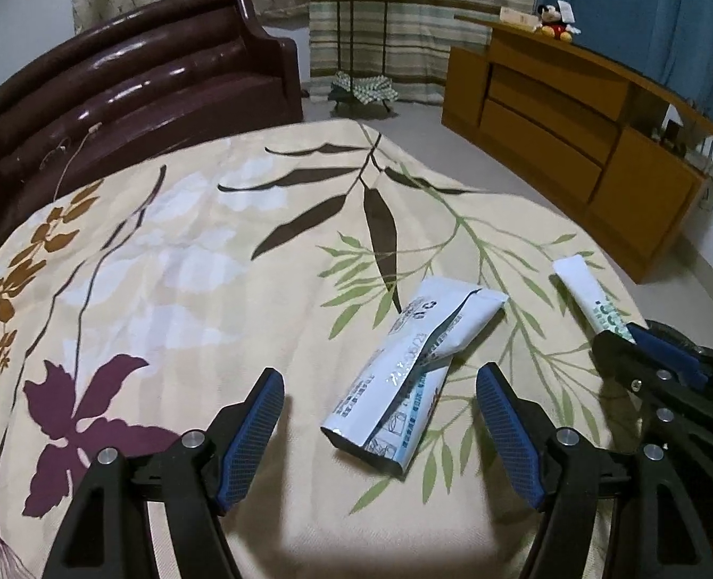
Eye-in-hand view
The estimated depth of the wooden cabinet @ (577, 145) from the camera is 935 mm.
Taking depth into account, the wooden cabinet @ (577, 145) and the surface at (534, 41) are 452 mm apart.
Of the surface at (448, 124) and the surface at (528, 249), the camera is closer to the surface at (528, 249).
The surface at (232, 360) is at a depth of 137 mm.
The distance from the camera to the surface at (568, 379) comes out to 123 mm.
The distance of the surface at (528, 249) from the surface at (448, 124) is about 1734 mm.
